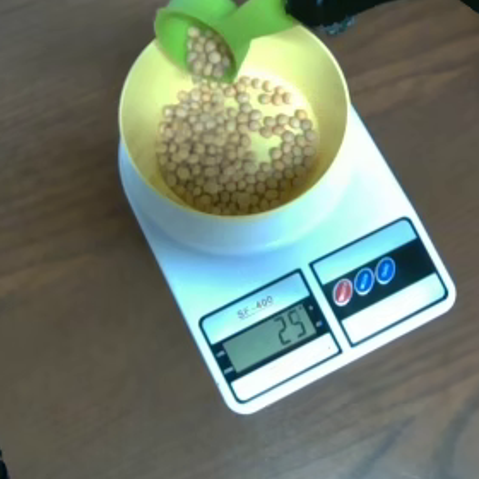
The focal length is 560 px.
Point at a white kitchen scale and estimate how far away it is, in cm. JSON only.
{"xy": [293, 308], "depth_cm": 32.6}
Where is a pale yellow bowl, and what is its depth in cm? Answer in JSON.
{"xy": [289, 59], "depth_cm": 31.5}
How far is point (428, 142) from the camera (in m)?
0.371
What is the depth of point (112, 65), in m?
0.385
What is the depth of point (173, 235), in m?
0.308
